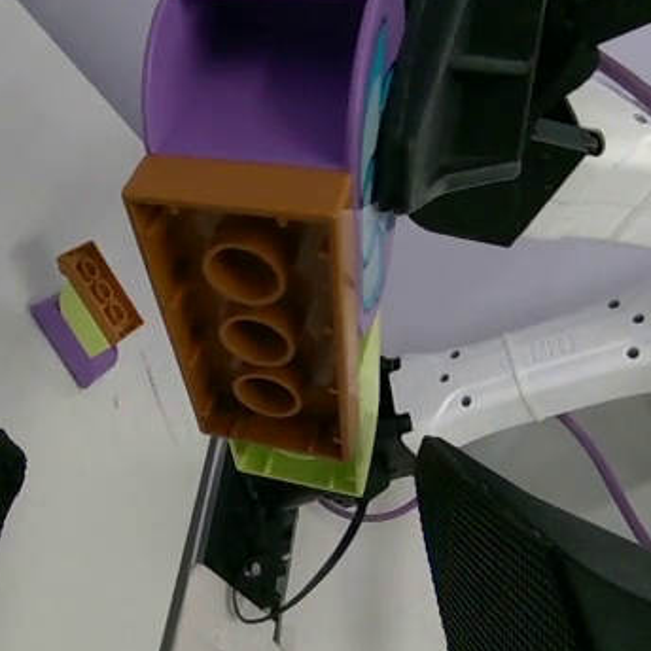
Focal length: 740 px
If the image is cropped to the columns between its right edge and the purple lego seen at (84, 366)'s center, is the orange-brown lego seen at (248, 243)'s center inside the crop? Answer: yes
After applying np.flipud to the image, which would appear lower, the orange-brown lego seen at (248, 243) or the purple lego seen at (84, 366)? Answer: the orange-brown lego
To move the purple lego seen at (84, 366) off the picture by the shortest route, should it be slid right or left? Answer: left
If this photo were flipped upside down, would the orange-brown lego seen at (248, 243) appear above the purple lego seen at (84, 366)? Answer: no
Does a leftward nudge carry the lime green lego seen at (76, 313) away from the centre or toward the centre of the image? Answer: away from the centre
